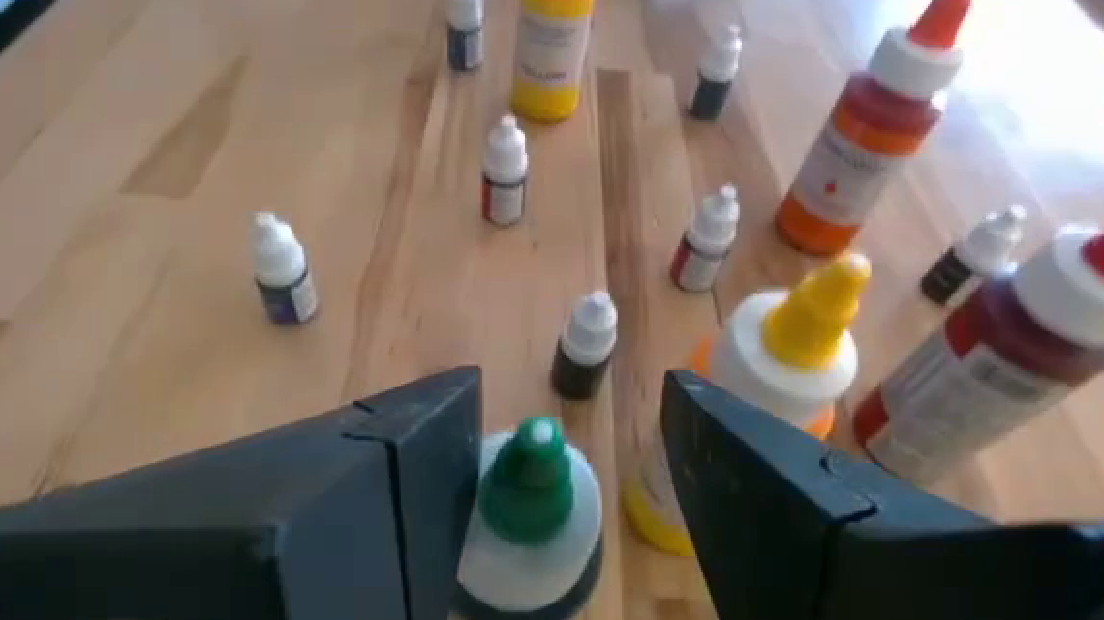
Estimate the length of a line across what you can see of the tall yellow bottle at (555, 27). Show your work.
Physical span ≈ 3.2 cm
Edge pixels: (520, 24), (587, 31)
Span in the image = sqrt((587 - 520)^2 + (31 - 24)^2) = 67 px
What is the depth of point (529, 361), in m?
0.238
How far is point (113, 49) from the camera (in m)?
0.342
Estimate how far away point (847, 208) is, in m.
0.256
